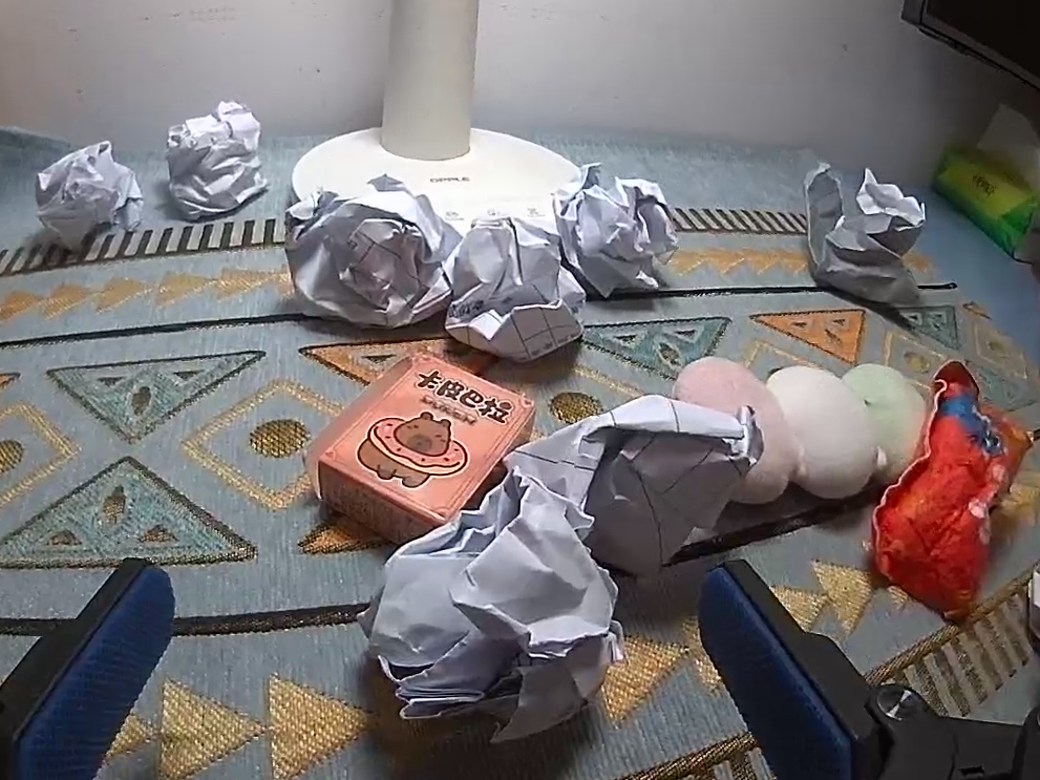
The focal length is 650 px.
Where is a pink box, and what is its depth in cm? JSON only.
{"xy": [422, 450], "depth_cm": 17.2}
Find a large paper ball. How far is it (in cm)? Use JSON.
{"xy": [542, 570], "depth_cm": 10.7}
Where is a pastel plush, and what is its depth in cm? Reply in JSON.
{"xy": [816, 429], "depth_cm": 18.2}
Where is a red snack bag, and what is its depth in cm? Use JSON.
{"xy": [948, 493], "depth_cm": 15.4}
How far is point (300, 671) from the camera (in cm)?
14.1
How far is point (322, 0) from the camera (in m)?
0.334
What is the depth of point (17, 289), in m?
0.255
